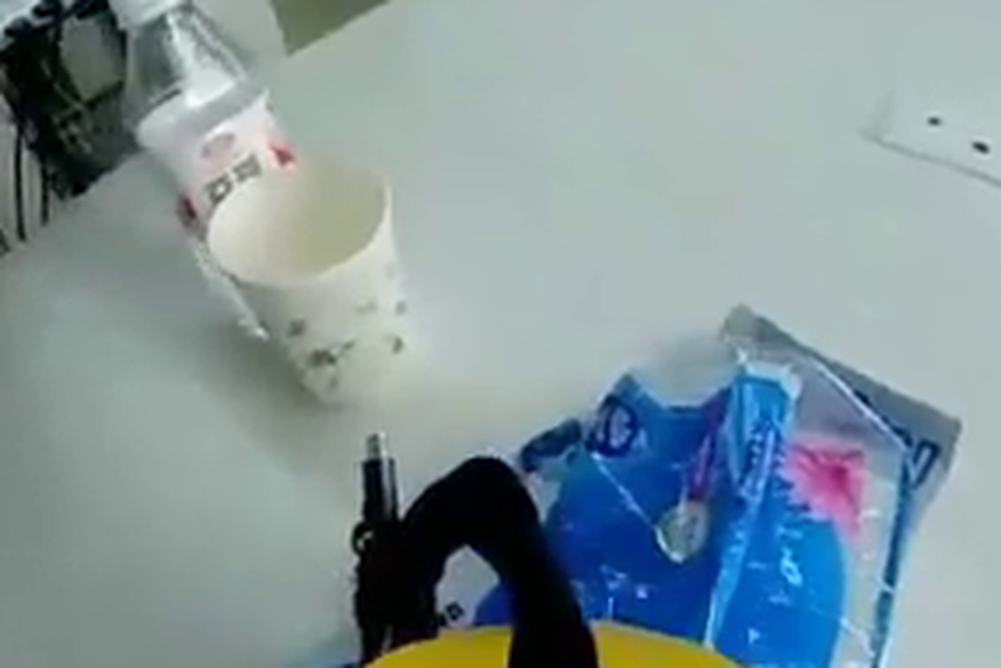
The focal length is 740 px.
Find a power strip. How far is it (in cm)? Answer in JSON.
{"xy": [953, 141], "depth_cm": 36.2}
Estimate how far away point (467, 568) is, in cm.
22.9
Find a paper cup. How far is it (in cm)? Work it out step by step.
Pixel: (306, 232)
Opposite edges: (266, 177), (403, 362)
Apparent span = √((403 − 266)² + (362 − 177)²) = 230 px
Actual span ≈ 9.2 cm
Distance from the camera = focal length × actual span / apparent span = 740 × 9.2 / 230 = 29.6 cm
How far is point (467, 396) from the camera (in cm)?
29.0
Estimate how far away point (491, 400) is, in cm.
28.7
